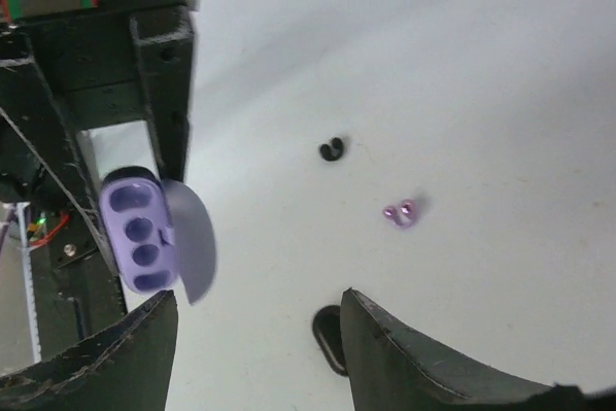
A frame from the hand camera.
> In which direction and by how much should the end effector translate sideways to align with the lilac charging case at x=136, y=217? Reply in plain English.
To be in line with the lilac charging case at x=136, y=217, the fingertips should slide 5.3 centimeters to the left.
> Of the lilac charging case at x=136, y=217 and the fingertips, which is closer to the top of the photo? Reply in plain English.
The lilac charging case at x=136, y=217 is nearer the top of the photo than the fingertips.
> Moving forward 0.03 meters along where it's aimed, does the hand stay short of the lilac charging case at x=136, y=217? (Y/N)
Y
